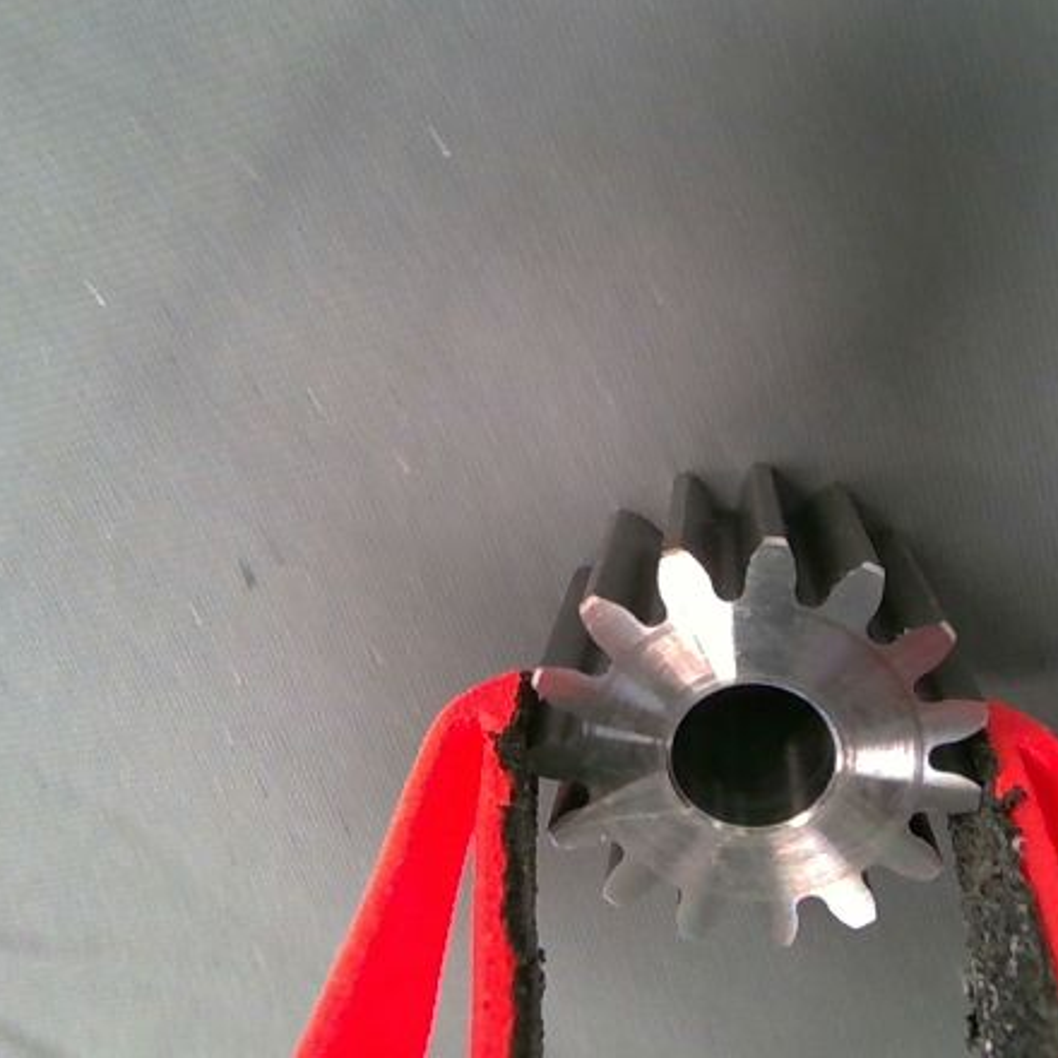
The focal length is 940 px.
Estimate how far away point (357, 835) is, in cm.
12.0
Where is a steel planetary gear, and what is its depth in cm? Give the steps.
Pixel: (739, 732)
Opposite edges: (544, 705), (982, 705)
Size in pixels = 982 − 544 = 438 px
Physical size ≈ 3.9 cm
Distance from the camera = focal length × physical size ÷ size in pixels = 940 × 3.9 ÷ 438 = 8.4 cm
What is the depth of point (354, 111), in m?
0.093
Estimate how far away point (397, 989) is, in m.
0.063
